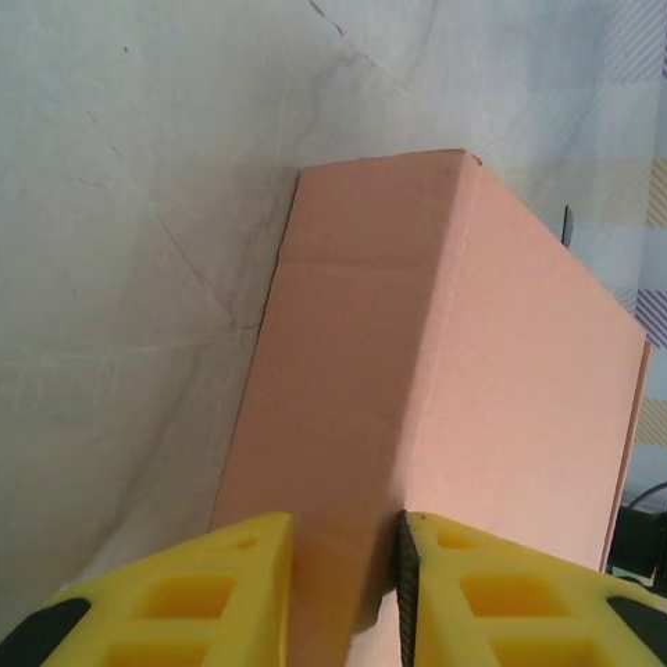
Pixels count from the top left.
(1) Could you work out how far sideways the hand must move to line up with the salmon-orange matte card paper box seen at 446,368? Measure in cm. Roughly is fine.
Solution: 2 cm right
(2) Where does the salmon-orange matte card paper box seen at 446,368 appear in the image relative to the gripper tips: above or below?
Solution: above
